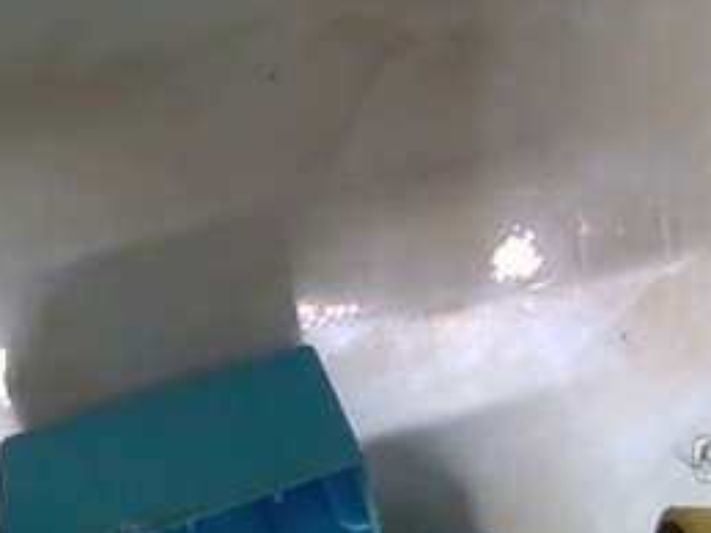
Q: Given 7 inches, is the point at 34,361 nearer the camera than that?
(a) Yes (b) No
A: (a)
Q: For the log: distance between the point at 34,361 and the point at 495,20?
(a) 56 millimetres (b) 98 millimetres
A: (a)
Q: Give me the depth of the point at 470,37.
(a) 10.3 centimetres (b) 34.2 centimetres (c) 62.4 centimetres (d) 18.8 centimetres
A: (a)
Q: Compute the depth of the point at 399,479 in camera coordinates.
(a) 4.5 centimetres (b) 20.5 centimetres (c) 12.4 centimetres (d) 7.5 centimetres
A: (c)
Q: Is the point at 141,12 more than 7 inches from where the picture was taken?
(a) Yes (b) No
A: (b)
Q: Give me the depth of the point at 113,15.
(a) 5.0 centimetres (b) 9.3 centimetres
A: (b)
